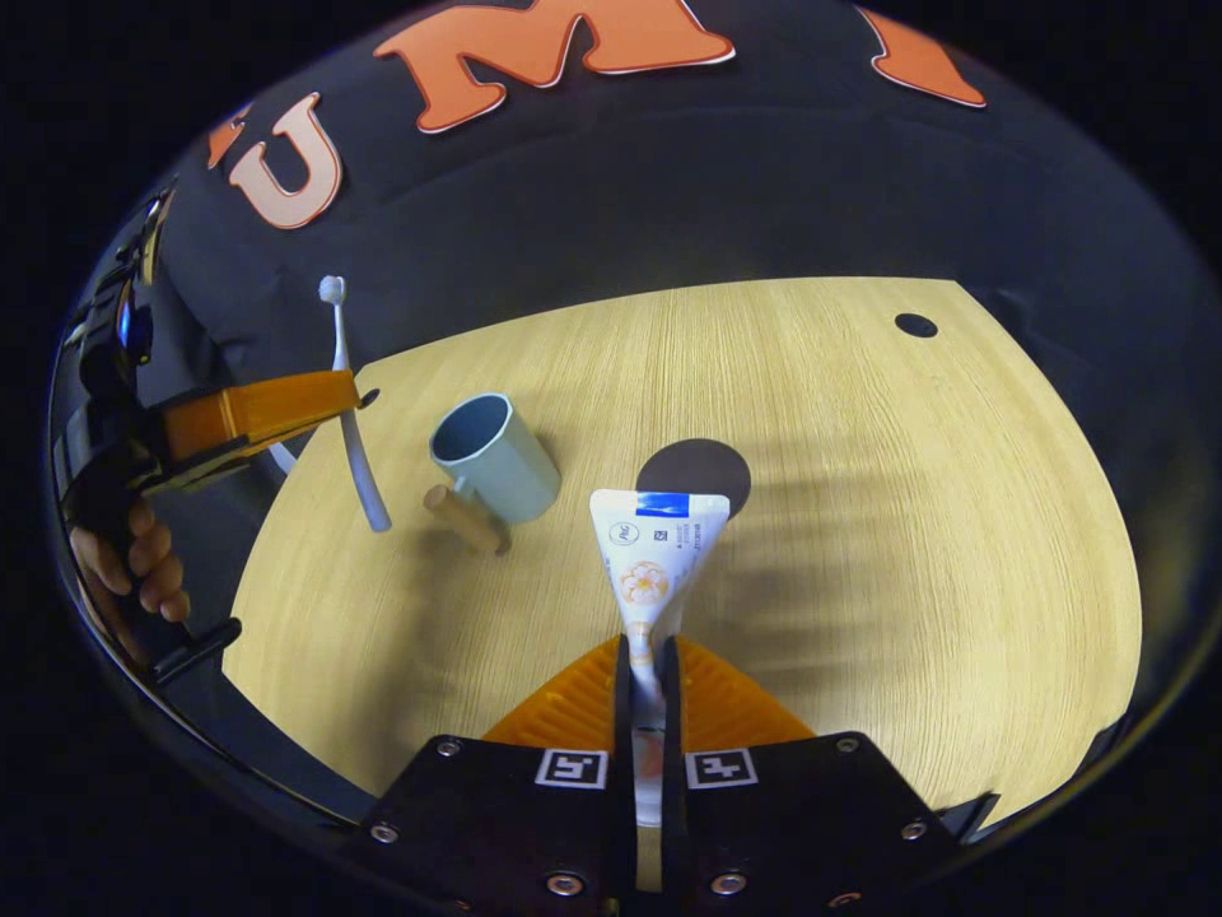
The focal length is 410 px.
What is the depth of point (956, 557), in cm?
21.6
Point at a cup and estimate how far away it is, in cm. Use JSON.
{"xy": [494, 456], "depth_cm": 27.5}
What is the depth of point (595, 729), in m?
0.085
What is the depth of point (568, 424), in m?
0.391
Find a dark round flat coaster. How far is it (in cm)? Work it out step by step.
Pixel: (696, 468)
Edges: (649, 457), (749, 487)
Apparent size = √((749 - 649)² + (487 - 457)²) = 104 px
Physical size ≈ 8.6 cm
Distance = focal length · physical size / apparent size = 410 · 8.6 / 104 = 33.9 cm
